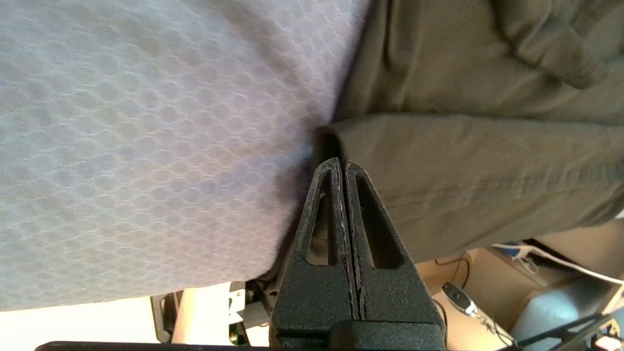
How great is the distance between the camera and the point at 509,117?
0.694 feet

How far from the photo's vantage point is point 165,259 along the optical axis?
0.527ft

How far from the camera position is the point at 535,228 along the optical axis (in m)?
0.349

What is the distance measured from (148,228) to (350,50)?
12.0 cm

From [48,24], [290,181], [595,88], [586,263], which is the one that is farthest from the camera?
[586,263]

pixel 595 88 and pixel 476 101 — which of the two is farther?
pixel 595 88

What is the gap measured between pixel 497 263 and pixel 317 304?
142.7 cm

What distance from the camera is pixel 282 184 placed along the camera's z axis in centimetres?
15.8

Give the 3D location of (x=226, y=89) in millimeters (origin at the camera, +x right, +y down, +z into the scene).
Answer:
(-33, -35, 122)

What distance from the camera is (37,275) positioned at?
14.3 cm

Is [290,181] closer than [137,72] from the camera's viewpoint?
No

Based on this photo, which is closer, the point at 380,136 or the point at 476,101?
the point at 380,136

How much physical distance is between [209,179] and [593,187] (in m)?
0.410

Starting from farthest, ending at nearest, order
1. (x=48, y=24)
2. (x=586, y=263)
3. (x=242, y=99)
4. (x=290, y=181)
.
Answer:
(x=586, y=263)
(x=290, y=181)
(x=242, y=99)
(x=48, y=24)

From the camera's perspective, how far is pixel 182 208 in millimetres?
140

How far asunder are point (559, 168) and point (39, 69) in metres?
0.351

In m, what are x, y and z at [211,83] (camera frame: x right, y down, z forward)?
(-0.038, -0.036, 0.119)

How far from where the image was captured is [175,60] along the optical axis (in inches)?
4.34

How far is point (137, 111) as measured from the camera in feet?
0.372

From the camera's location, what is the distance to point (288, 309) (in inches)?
2.89

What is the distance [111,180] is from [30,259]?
56 millimetres

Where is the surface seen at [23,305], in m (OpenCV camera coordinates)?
(-0.145, 0.064, 0.158)

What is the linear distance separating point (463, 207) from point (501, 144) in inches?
2.26
